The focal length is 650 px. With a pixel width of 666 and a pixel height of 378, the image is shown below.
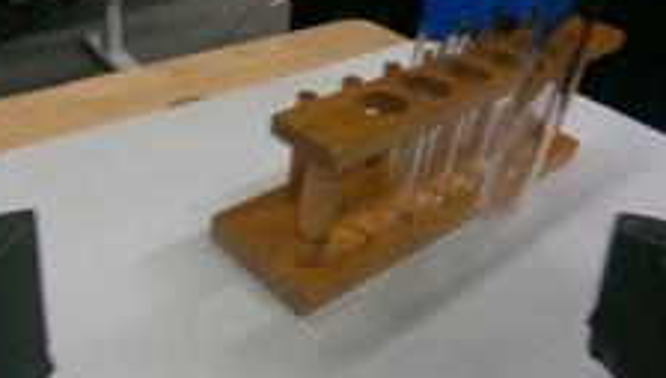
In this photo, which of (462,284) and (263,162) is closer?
(462,284)

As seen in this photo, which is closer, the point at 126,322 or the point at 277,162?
the point at 126,322

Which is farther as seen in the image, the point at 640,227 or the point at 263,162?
the point at 263,162

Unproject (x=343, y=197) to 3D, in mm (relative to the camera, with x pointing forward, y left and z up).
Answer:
(336, -4, -5)

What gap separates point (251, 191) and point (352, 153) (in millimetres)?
122

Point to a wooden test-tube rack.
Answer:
(402, 162)

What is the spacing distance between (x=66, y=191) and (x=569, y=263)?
0.26 meters

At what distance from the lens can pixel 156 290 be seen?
28.1 cm

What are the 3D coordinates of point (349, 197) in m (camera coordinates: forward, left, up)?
(0.337, -0.007, -0.005)

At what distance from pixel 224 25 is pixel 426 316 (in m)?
1.99

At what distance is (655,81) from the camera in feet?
2.99

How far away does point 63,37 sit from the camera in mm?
1909

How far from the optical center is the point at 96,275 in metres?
0.28

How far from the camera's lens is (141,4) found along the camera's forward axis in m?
2.21

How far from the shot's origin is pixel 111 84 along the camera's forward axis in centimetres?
46.9

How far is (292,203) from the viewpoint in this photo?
325mm

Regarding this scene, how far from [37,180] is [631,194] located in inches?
13.64

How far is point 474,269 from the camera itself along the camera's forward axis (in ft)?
1.08
